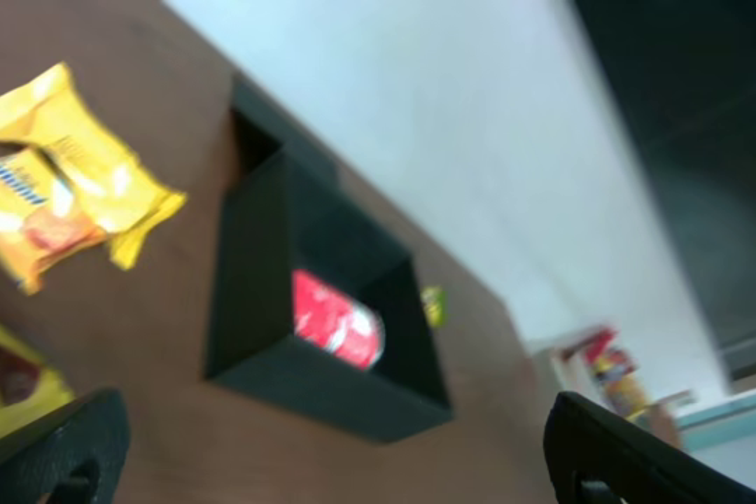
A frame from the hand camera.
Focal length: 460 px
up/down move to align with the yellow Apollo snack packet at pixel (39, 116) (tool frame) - Up by 2.8 centimetres
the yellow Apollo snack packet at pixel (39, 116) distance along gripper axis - 19.8 centimetres
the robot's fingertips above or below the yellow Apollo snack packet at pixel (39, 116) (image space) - Below
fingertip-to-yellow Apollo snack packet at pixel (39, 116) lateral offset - Left by 17.0 centimetres
